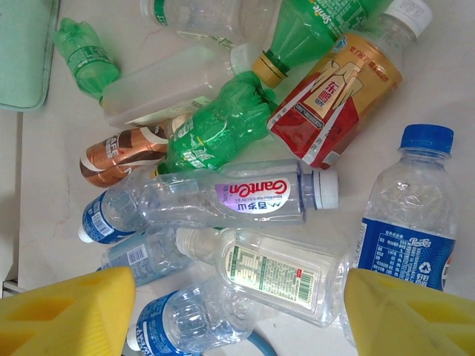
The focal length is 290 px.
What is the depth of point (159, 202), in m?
0.272
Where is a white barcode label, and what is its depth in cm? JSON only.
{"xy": [99, 222], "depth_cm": 34.7}
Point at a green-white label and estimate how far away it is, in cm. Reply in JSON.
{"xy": [87, 55], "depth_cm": 40.0}
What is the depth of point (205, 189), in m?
0.253
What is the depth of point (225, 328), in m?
0.252
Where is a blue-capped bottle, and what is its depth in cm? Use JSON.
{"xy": [408, 231], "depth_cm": 17.6}
